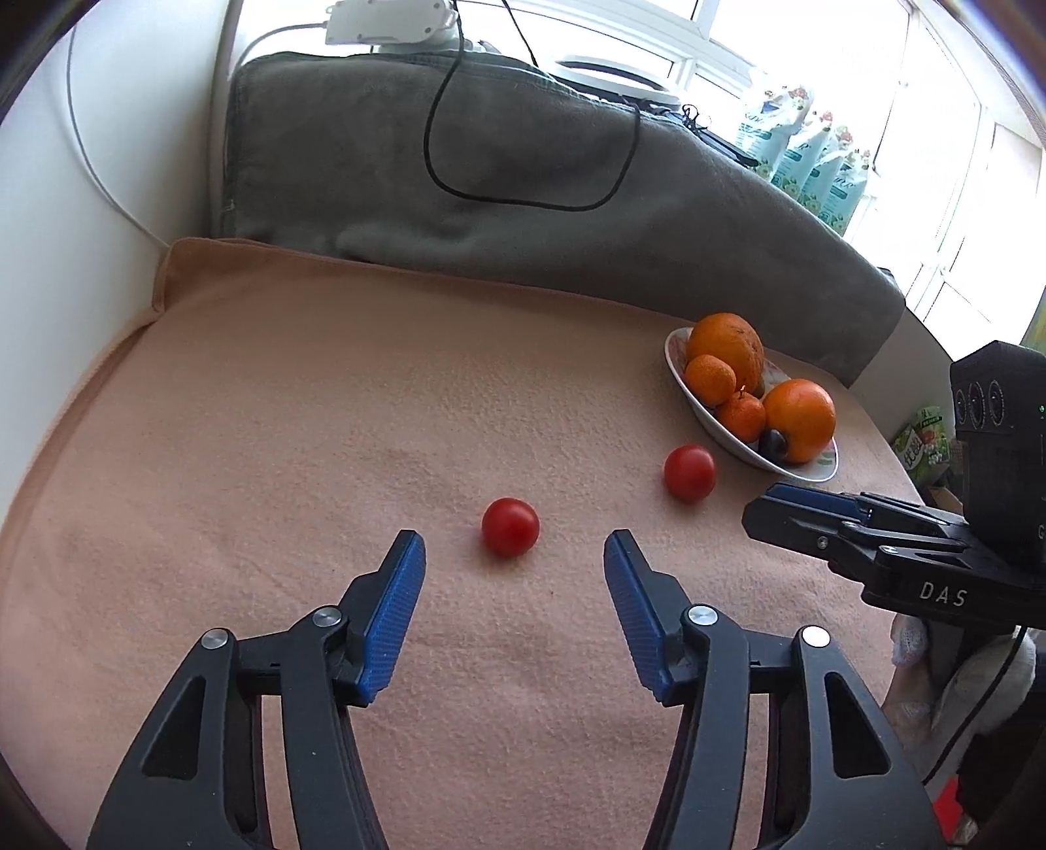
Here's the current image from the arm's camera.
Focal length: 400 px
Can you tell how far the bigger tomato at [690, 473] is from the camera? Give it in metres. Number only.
0.21
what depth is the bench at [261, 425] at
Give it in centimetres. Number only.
18
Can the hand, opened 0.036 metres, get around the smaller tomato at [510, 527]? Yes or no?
yes
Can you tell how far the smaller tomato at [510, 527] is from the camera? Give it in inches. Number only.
6
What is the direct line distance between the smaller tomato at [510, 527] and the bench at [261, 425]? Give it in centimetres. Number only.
14
